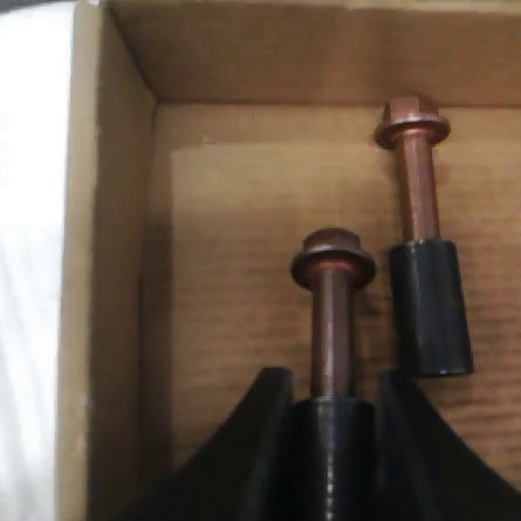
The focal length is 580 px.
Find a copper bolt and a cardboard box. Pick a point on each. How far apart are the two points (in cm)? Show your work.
Copper bolt: at (412, 125), depth ≈ 15.7 cm
Cardboard box: at (225, 117), depth ≈ 16.0 cm
Offset across the image ≈ 5.1 cm
Depth offset = 16.0 − 15.7 = 0.3 cm
Distance = √(offset across the image² + depth offset²) = √(5.1² + 0.3²) = 5.1 cm
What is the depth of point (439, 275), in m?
0.144
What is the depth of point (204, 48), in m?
0.139
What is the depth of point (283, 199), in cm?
15.7
